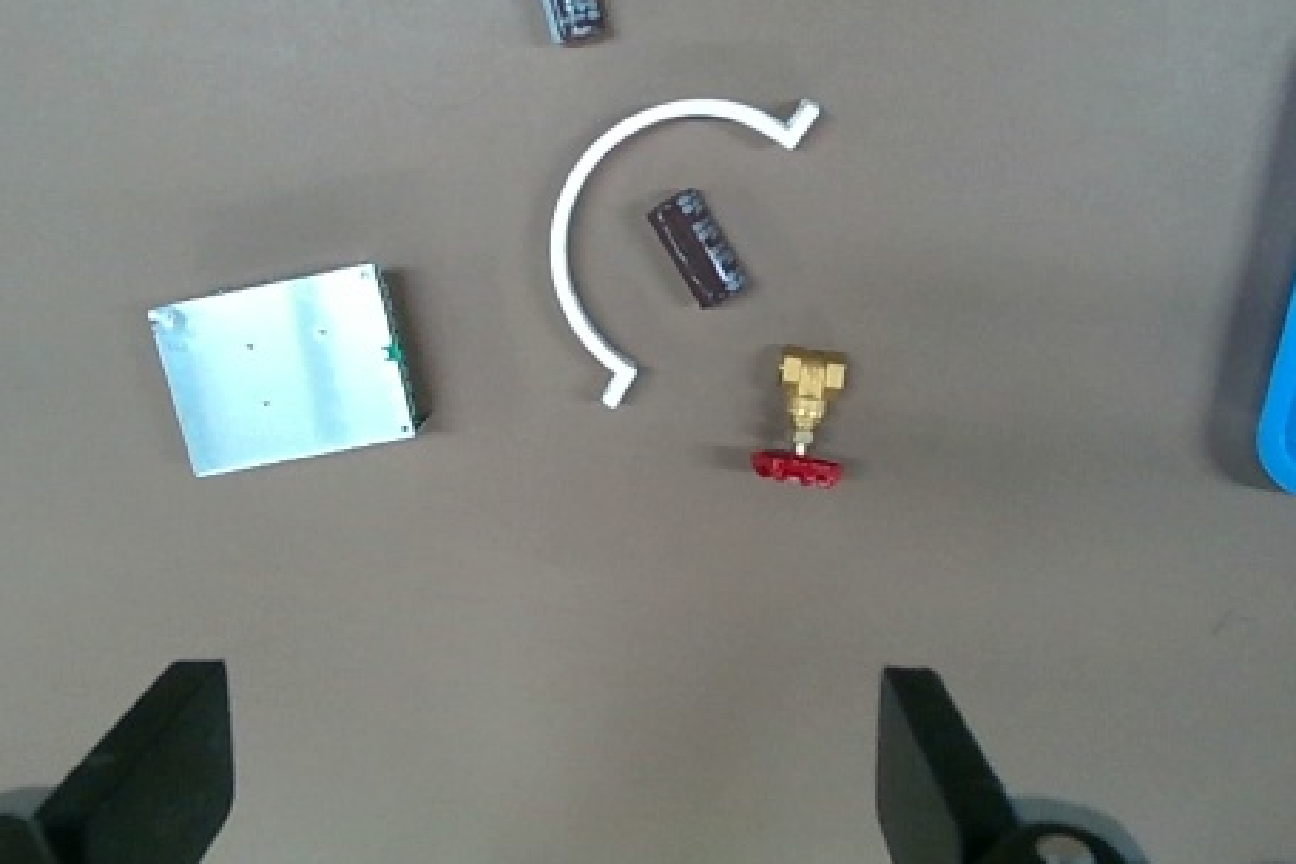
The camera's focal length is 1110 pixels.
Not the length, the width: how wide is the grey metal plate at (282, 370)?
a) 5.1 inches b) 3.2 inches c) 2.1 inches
a
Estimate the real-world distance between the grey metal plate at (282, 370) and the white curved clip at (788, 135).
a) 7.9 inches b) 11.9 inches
b
